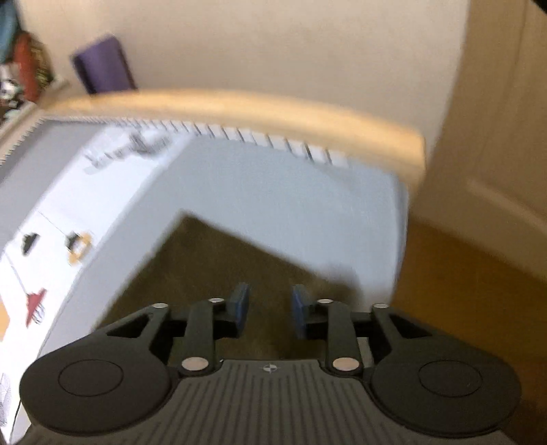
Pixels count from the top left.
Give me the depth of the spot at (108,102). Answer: Looks like 22.5 inches.
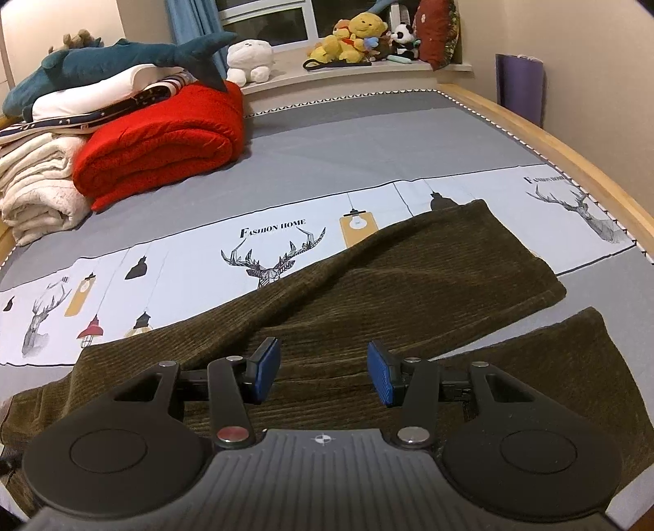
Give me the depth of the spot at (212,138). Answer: Looks like 30.0 inches.
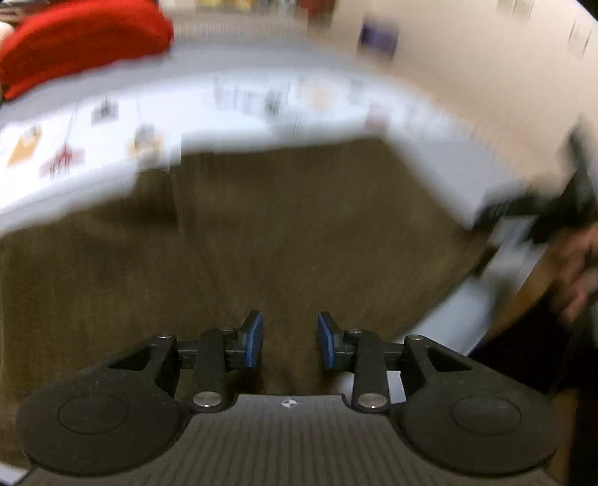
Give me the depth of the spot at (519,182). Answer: Looks like 23.6 inches.
